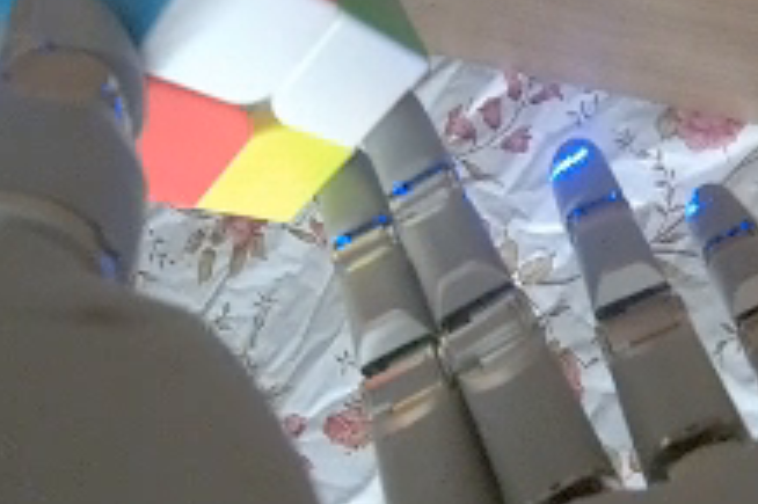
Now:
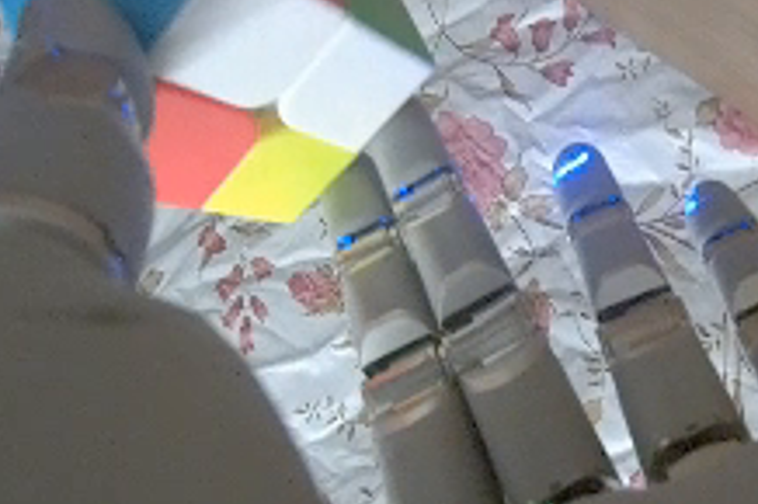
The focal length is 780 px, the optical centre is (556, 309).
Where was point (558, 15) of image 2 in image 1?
[501, 90]
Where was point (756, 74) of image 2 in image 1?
[700, 68]
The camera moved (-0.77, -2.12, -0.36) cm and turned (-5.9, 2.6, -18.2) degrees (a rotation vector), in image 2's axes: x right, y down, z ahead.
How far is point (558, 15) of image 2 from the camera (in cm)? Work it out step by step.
Match in image 1: (501, 90)
Lens distortion: small, but non-square pixels can throw off triangulation
Depth by eye ≈ 55.1 cm
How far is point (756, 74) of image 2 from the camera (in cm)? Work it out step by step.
Match in image 1: (700, 68)
Lens distortion: small, but non-square pixels can throw off triangulation
Depth by eye ≈ 43.7 cm
